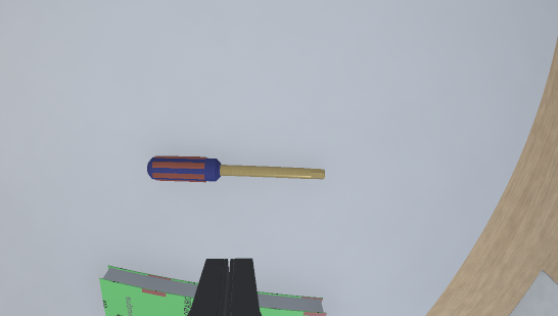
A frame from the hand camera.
What is the depth value of the book at (167,303)? A rough figure will do.
Answer:
approx. 22 centimetres
Give me the depth of the spot at pixel (296,31). A rough figure will do.
Answer:
approx. 20 centimetres
What is the distance between the camera and the spot at pixel (471,266)? A rough figure will do.
Answer:
approx. 107 centimetres
Can you tell if the screwdriver at (214,170) is more than 40 centimetres away from the camera?
Answer:
no
Is the spot at pixel (494,285) at a shallower depth than the spot at pixel (128,268)?
Answer:
no
Give me the range from the camera to the spot at pixel (210,134). A rough figure will do.
Answer:
approx. 21 centimetres
